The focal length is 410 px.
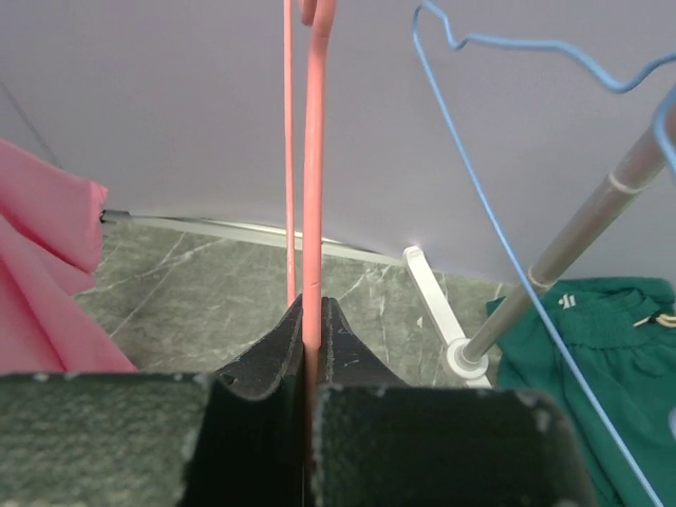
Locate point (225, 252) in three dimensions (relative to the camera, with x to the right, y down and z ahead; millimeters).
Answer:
(-174, -5, 649)

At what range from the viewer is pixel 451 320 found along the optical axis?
1.912 feet

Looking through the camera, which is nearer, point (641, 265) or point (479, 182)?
point (479, 182)

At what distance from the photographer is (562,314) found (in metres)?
0.588

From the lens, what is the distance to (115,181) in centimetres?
64.0

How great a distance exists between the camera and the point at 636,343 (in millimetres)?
558

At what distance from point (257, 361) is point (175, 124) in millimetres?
524

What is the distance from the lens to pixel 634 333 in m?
0.566

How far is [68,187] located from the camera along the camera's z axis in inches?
16.35

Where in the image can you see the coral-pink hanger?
(313, 158)

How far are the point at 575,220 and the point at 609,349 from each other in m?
0.364

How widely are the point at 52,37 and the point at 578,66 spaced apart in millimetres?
548

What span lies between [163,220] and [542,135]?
1.854 ft

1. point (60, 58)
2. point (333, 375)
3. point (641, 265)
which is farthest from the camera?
point (641, 265)

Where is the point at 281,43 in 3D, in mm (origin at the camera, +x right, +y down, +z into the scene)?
(-56, -217, 421)

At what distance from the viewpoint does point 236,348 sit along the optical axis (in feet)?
1.860

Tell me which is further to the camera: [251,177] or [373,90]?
[251,177]

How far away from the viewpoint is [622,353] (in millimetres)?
549
